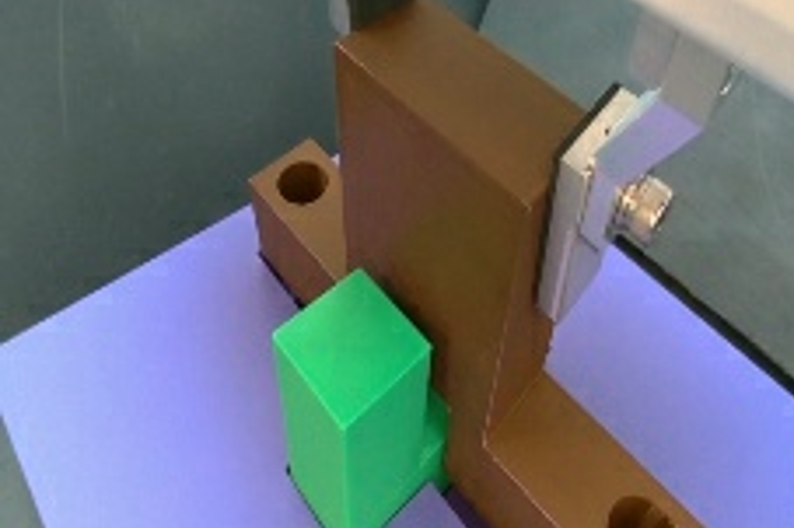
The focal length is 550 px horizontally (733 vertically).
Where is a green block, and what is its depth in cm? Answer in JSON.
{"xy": [355, 400], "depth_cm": 13.4}
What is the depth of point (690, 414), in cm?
21.1
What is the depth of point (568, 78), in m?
0.371
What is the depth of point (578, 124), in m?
0.112
